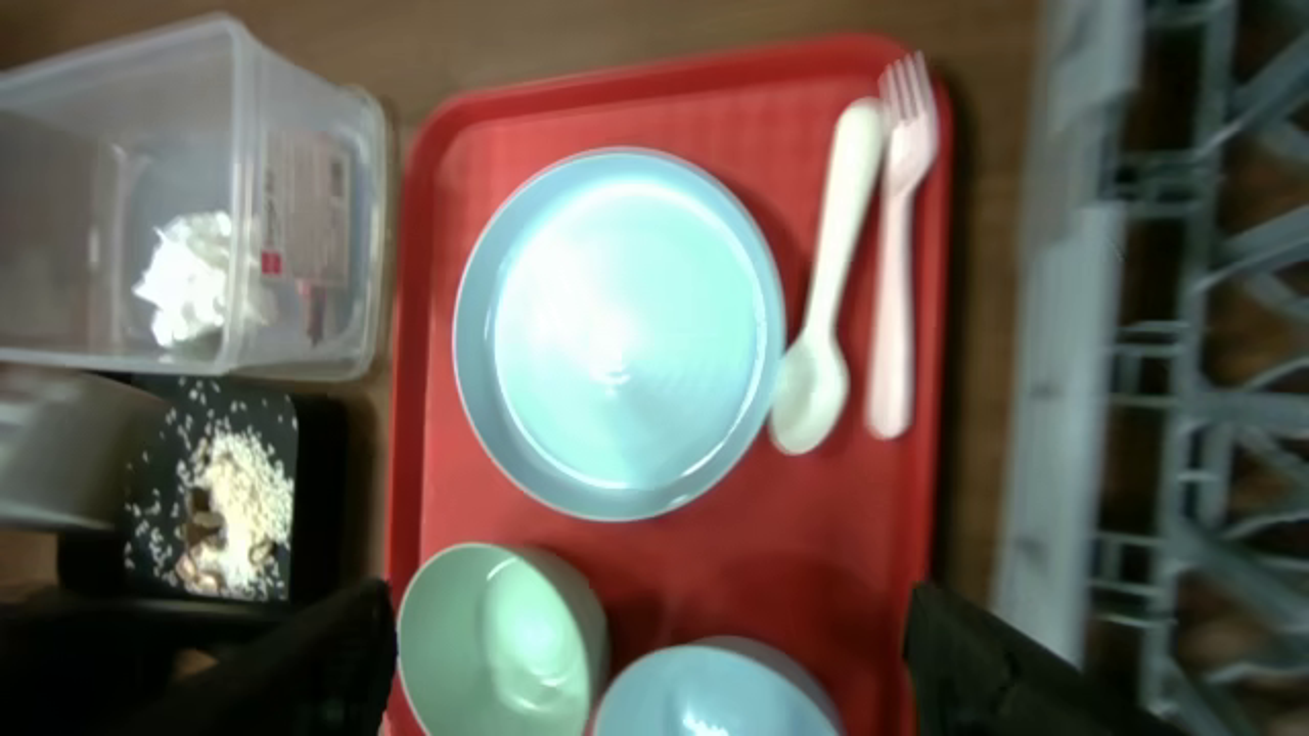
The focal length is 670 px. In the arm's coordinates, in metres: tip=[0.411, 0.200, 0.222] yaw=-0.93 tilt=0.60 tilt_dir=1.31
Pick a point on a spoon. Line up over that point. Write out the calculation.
Spoon: pixel (819, 289)
Spot straight below the gripper: (844, 459)
Error right in the picture ≈ -0.009 m
Error up in the picture ≈ 0.077 m
Picture right, in the arm's axes = (cos(yaw), sin(yaw)) = (cos(-0.93), sin(-0.93)) = (0.598, -0.802)
Picture up, in the arm's axes = (-sin(yaw), cos(yaw)) = (0.802, 0.598)
Move = error right × picture right + error up × picture up = -0.009 × (0.598, -0.802) + 0.077 × (0.802, 0.598) = (0.056, 0.053) m
Goal = tip + move = (0.411, 0.200) + (0.056, 0.053) = (0.467, 0.253) m
Length of the move = √(0.056² + 0.053²) = 0.077 m
Already lined up (within 0.02 m)? 0.077 ≥ 0.02, so no
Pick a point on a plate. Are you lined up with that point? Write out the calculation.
Plate: pixel (618, 330)
Spot straight below the gripper: (844, 459)
Error right in the picture ≈ -0.114 m
Error up in the picture ≈ 0.063 m
Picture right, in the arm's axes = (cos(yaw), sin(yaw)) = (cos(-0.93), sin(-0.93)) = (0.598, -0.802)
Picture up, in the arm's axes = (-sin(yaw), cos(yaw)) = (0.802, 0.598)
Move = error right × picture right + error up × picture up = -0.114 × (0.598, -0.802) + 0.063 × (0.802, 0.598) = (-0.018, 0.129) m
Goal = tip + move = (0.411, 0.200) + (-0.018, 0.129) = (0.393, 0.329) m
Length of the move = √((-0.018)² + 0.129²) = 0.130 m
Lined up (within 0.02 m)? 0.130 ≥ 0.02, so no
